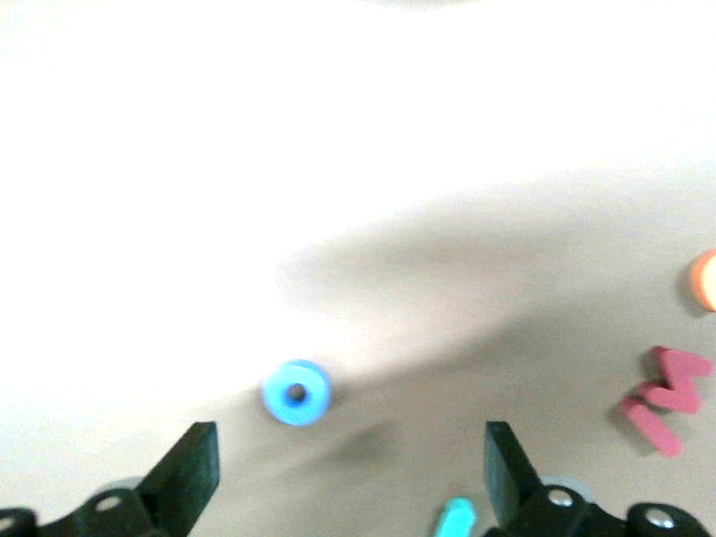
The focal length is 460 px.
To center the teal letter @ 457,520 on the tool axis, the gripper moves 0.042 metres to the right and 0.050 metres down.
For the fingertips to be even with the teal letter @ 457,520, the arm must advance 0.023 metres.
